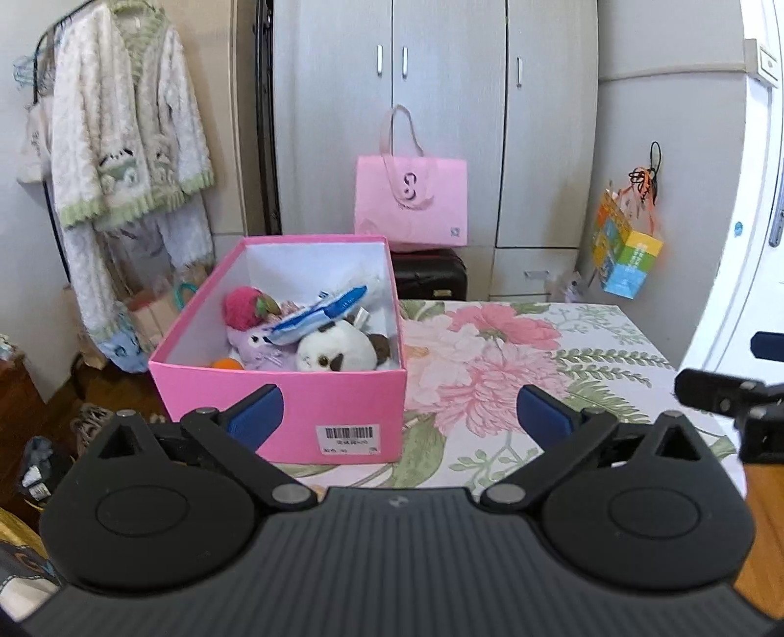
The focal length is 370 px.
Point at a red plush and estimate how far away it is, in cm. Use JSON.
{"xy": [245, 309], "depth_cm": 39.9}
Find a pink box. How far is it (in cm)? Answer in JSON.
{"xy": [338, 407], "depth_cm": 25.5}
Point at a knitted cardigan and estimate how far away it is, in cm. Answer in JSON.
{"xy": [128, 142], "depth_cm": 67.9}
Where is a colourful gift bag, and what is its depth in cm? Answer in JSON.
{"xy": [625, 255], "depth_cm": 77.5}
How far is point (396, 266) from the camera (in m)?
0.989
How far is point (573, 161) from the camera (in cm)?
105.3
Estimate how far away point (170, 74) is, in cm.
76.6
